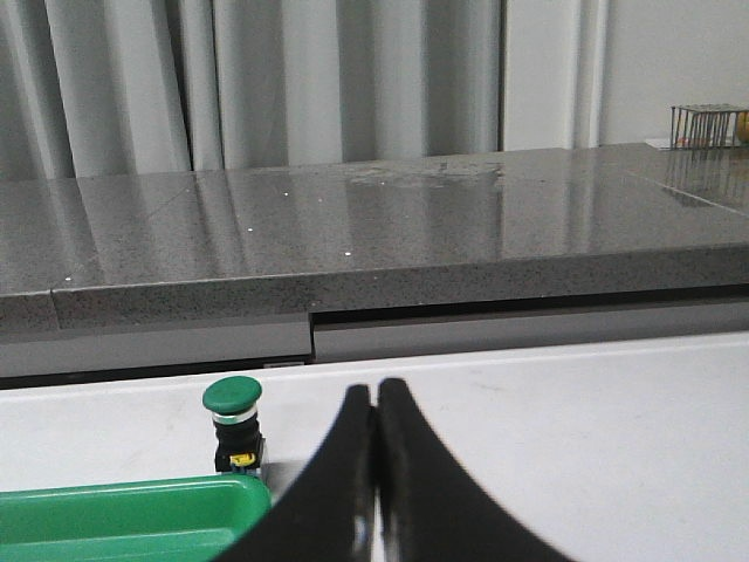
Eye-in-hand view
### The green tray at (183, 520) right of the gripper? Reply YES or NO.
NO

### how far ahead along the gripper direction is the green tray
Measure in mm. Just the number.
193

### How far ahead of the fingertips is the green button, measured along the gripper's pointing direction? Measure in mm. Just the number.
228

### What left-right shift would put the TCP in line with the green button? Measure in mm. Just the number. Count left as positive.
+96

### wrist view, how much up or down to line the jaws with the green tray? Measure in mm. Just the number. Count up as positive.
-211

